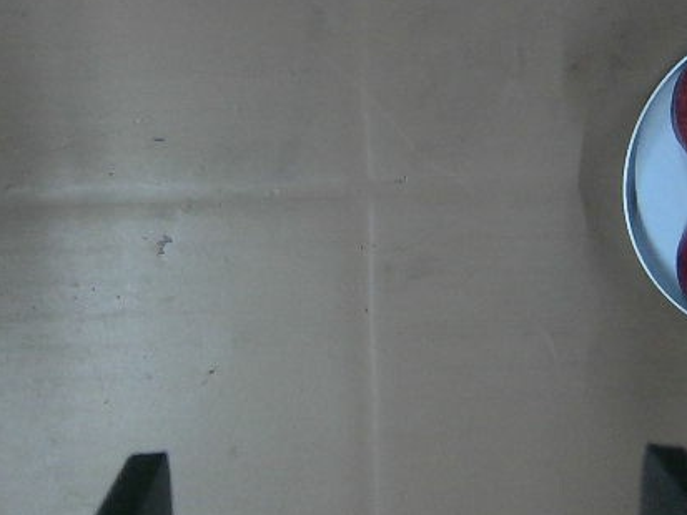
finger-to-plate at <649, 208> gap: 0.326 m
